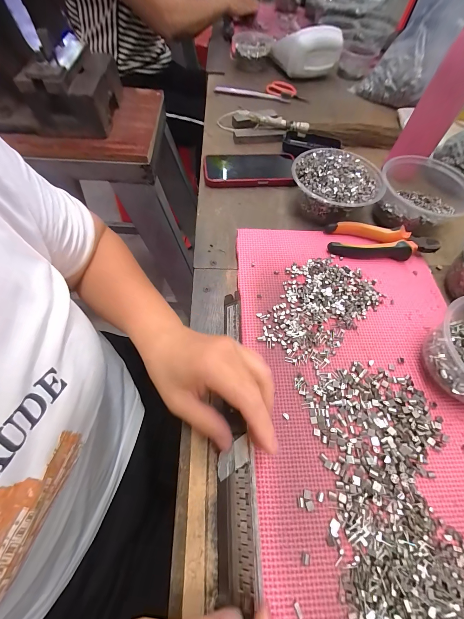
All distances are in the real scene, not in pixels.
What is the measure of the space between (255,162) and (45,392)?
467 millimetres

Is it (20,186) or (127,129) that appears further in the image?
(127,129)

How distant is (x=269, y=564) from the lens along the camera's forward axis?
0.198 m

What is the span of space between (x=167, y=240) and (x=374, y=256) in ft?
1.736

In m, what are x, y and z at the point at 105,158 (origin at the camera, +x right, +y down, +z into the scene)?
(-0.272, -0.323, 0.538)

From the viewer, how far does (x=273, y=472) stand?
22.7 cm

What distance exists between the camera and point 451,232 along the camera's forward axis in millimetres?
484

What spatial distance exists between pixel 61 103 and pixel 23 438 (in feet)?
2.008

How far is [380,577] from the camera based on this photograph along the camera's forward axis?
19.3 centimetres

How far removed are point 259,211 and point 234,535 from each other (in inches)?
16.00

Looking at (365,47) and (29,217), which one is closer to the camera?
(29,217)

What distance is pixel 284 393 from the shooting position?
261 mm

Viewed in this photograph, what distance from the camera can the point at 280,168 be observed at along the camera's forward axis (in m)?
0.470

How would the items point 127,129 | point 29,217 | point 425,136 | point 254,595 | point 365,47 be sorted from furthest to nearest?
point 365,47, point 127,129, point 425,136, point 29,217, point 254,595

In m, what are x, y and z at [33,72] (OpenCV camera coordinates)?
(-0.353, -0.422, 0.446)

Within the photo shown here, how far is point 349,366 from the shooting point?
0.911ft

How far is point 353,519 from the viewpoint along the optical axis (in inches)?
8.30

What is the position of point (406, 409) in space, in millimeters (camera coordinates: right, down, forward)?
(177, 101, 255)

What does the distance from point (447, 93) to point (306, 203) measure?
0.274 metres

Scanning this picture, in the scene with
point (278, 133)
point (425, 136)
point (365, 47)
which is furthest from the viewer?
point (365, 47)

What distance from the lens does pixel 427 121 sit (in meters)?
0.414

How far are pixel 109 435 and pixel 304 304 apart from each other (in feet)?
0.980

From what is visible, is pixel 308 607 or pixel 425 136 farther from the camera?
pixel 425 136
